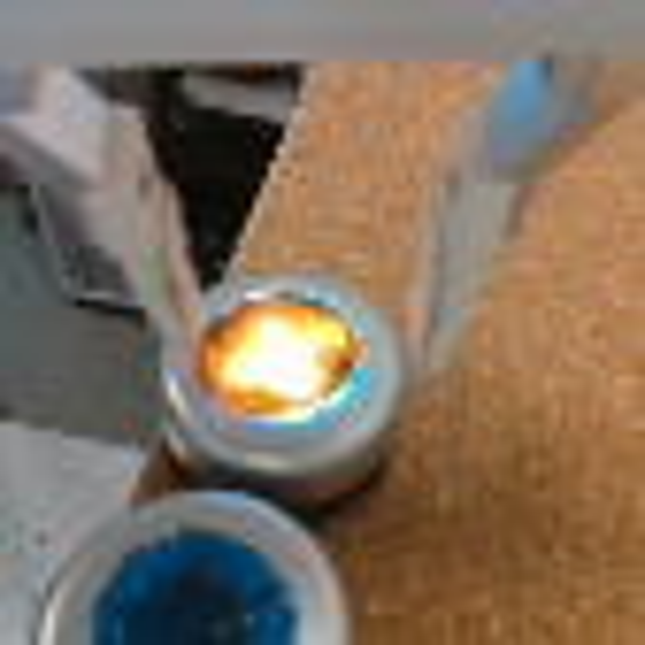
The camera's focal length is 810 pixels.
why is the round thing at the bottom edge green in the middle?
it's not green, its middle is blue
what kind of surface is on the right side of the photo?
a speckled brown, cork-like surface
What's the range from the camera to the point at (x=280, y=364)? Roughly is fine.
0.21 meters
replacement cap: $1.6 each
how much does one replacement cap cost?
$1.6
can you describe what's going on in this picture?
a gripper with two open fingers is reaching down over a round silvery object with a bright, glowing orange and white top. another round object with a blue center sits in front of it, partly cut off by the bottom of the photo. there's some dark and grey clutter off to the left.
